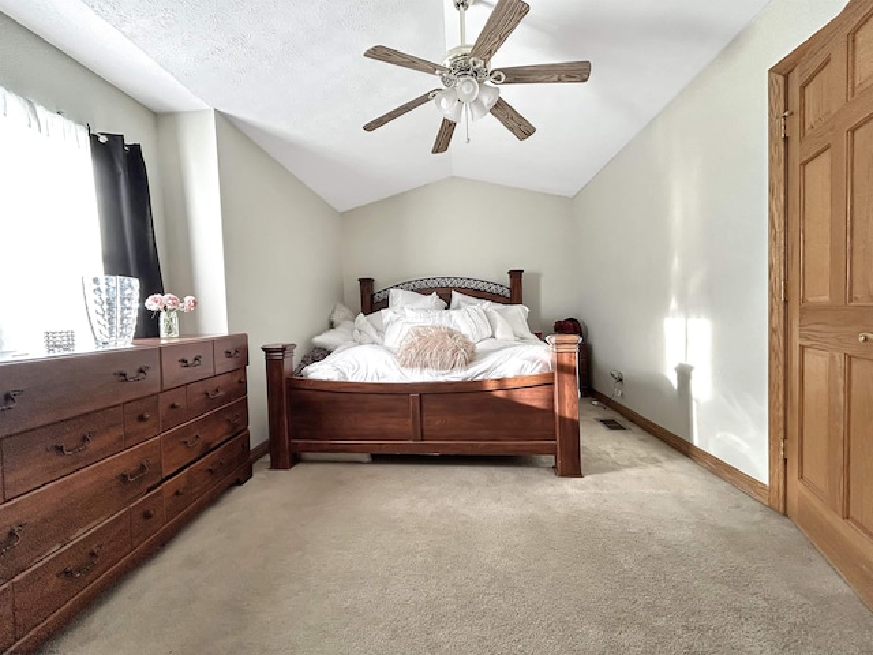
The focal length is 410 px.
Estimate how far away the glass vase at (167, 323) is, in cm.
213.5
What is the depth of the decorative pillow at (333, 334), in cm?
371.1
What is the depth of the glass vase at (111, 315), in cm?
167.3
